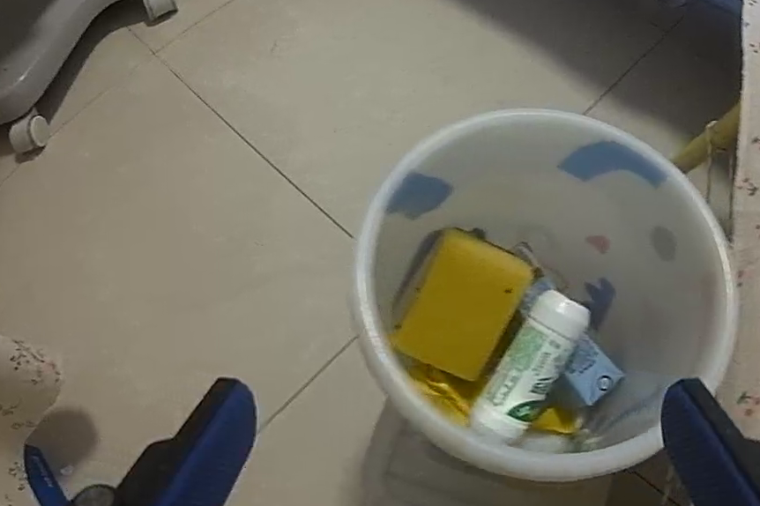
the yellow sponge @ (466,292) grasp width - 6 centimeters.
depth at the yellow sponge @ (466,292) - 33 centimeters.
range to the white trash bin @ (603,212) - 32 centimeters.
